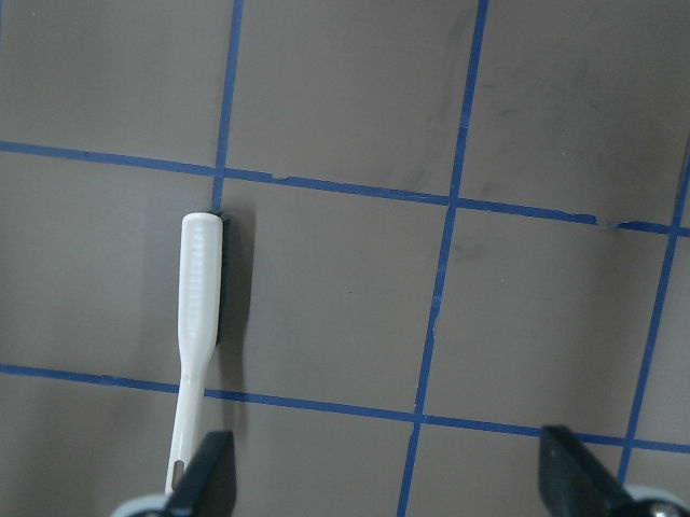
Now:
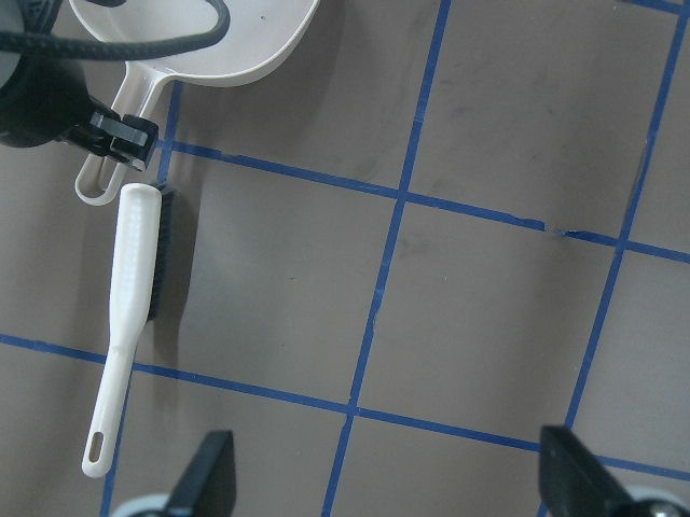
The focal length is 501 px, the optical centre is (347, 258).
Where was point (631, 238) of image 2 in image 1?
[683, 224]
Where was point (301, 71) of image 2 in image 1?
[344, 88]
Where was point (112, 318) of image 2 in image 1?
[182, 347]
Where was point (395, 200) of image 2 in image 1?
[446, 207]
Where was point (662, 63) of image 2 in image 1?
out of view
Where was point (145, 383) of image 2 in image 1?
[214, 409]
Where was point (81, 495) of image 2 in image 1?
out of view
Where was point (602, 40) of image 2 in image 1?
[639, 32]
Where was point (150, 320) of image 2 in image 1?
[217, 345]
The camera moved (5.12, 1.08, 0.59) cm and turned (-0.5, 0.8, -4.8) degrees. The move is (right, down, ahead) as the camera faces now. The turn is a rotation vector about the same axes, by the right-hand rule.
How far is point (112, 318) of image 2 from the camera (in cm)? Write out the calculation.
Same point in image 1: (182, 347)
Lens distortion: small
With the camera's turn undone = (182, 347) rotated by (0.5, -0.8, 4.8) degrees = (168, 328)
Parallax in x = 168 - 112 = 56 px
Pixels from centre = 168 - 347 = -179 px
Depth = (focal length * move right - pixels from centre * move ahead) / parallax = (501 * 5.12 - (-179) * 0.59) / 56 = (2565.12 - (-105.61)) / 56 = 2670.73 / 56 = 47.7 cm
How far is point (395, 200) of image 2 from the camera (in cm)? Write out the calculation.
Same point in image 1: (446, 207)
Lens distortion: small
With the camera's turn undone = (446, 207) rotated by (0.5, -0.8, 4.8) degrees = (443, 211)
Parallax in x = 443 - 395 = 48 px
Pixels from centre = 443 - 347 = 96 px
Depth = (focal length * move right - pixels from centre * move ahead) / parallax = (501 * 5.12 - 96 * 0.59) / 48 = (2565.12 - 56.64) / 48 = 2508.48 / 48 = 52.3 cm
